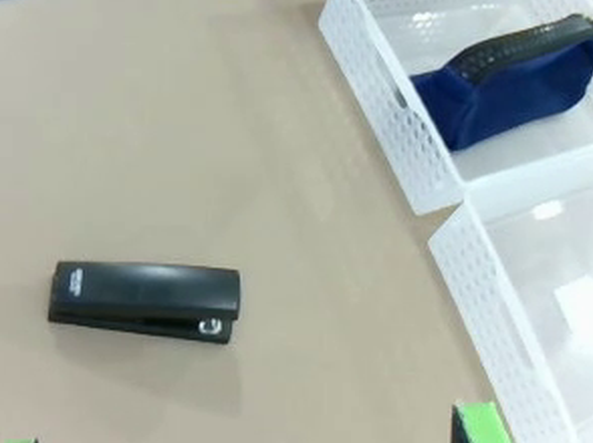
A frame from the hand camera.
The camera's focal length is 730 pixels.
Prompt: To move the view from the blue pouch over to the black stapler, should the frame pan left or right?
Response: left

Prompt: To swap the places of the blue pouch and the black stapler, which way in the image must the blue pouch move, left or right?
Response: left

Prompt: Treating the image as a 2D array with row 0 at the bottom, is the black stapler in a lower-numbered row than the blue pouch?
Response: yes

